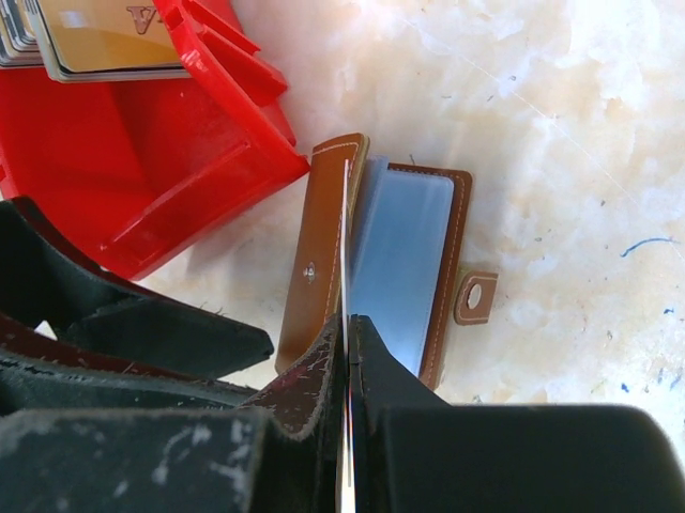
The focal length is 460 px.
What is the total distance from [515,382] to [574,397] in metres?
0.024

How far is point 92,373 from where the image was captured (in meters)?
0.130

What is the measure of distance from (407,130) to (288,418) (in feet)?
0.569

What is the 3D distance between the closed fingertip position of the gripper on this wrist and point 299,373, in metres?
0.055

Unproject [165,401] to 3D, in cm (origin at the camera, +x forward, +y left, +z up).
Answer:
(14.1, 5.3, -4.4)

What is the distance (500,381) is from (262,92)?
17.7cm

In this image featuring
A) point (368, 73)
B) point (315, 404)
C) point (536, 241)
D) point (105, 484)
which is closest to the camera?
point (105, 484)

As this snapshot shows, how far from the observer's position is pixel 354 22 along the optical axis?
0.228 m

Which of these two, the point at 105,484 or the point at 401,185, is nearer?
the point at 105,484

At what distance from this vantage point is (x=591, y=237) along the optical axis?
186 mm

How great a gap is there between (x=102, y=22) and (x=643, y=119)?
23.8cm

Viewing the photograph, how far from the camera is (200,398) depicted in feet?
0.475

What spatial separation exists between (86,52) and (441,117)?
160 mm

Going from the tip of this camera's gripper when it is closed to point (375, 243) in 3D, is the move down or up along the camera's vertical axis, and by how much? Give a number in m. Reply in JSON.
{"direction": "up", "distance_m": 0.027}

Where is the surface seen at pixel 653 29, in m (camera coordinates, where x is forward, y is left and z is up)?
(0.177, -0.124, 0.090)

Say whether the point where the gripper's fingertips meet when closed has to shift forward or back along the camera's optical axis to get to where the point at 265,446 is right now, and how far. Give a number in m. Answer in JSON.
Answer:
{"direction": "back", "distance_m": 0.113}

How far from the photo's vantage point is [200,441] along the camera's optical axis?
32 mm

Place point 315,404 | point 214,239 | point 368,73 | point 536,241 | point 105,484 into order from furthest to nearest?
point 214,239 → point 368,73 → point 536,241 → point 315,404 → point 105,484

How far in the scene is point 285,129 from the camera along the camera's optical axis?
0.236 meters

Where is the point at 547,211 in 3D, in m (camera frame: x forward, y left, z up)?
(0.193, -0.088, 0.019)

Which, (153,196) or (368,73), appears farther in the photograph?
(153,196)

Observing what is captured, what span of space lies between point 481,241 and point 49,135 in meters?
0.218

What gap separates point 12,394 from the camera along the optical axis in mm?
126

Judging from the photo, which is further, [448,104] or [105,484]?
[448,104]

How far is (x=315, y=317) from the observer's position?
169 mm

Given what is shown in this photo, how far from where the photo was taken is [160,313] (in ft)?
0.640

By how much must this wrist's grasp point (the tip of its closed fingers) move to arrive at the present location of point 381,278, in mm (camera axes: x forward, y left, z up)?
(29, -12, 13)
